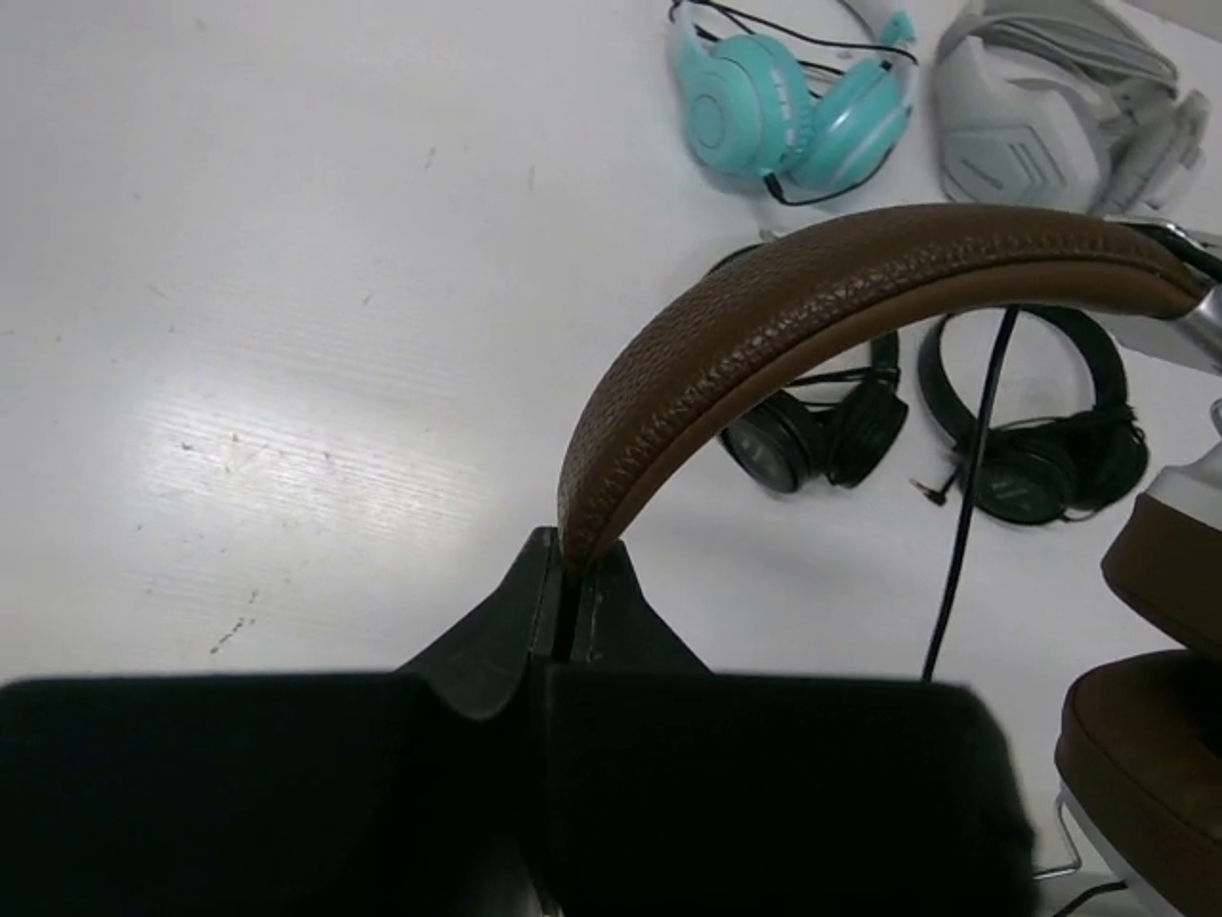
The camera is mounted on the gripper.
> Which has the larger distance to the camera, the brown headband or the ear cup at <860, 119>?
The ear cup
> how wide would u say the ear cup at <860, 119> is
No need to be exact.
Roughly 5 cm
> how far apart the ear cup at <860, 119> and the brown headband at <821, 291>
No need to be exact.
Roughly 43 cm
